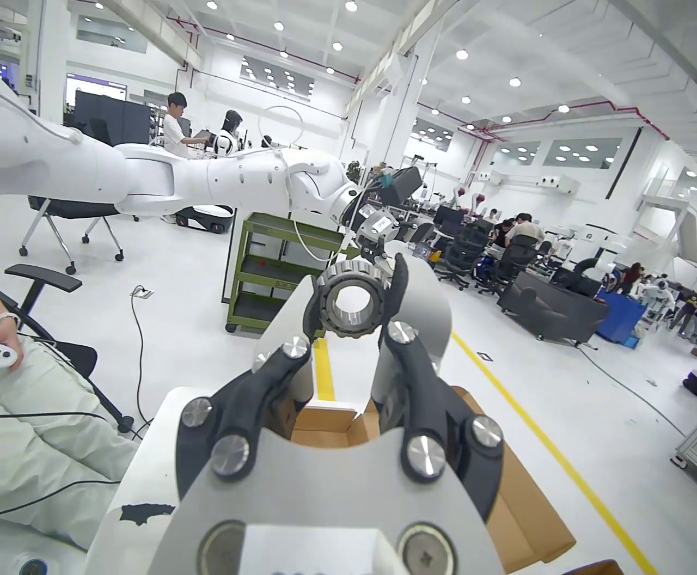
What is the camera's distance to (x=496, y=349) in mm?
2327

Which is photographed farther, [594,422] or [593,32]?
[593,32]

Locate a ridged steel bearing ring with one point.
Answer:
(353, 269)

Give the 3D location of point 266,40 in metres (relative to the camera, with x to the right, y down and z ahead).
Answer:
(-1.678, -5.193, 5.483)

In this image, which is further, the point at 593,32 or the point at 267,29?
the point at 267,29

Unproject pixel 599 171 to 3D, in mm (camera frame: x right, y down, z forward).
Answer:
(4770, -1909, 4434)

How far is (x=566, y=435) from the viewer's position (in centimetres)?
153.9

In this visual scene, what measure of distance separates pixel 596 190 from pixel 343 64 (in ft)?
19.156

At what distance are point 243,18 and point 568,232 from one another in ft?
22.578

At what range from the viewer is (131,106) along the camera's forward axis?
12.106 ft

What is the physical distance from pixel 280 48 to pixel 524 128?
19.212 ft

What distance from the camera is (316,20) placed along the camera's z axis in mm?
4515

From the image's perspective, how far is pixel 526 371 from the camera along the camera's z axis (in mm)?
2130

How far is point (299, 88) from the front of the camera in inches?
237.80

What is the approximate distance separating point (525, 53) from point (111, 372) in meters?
5.855

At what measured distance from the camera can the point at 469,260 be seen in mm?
3455

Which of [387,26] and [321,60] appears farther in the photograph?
[321,60]

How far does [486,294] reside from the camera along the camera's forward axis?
367.1 centimetres
